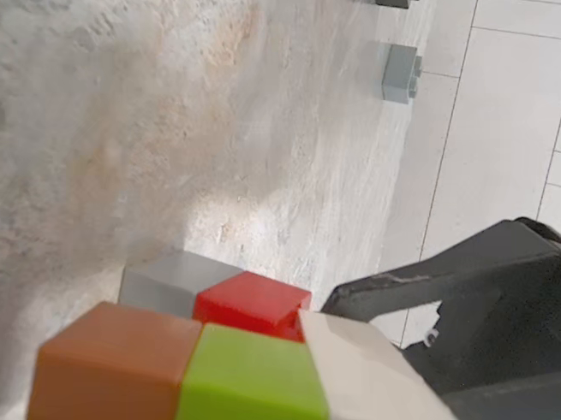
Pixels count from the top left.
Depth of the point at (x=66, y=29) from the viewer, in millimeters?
Somewhere near 88 mm.
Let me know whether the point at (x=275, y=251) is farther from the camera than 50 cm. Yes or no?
no
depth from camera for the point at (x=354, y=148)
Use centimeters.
The depth is 33.7 cm.
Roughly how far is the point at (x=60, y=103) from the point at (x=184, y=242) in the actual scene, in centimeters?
approx 6.2 cm
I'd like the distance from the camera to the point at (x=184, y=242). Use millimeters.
It's 147 mm away.
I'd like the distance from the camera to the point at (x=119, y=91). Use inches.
About 4.2 in.
